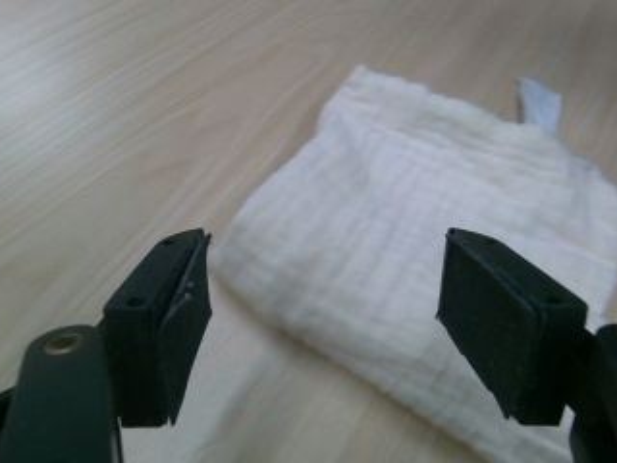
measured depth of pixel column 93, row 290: 166 mm
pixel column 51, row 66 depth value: 231 mm
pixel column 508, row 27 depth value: 303 mm
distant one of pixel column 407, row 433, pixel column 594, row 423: pixel column 407, row 433
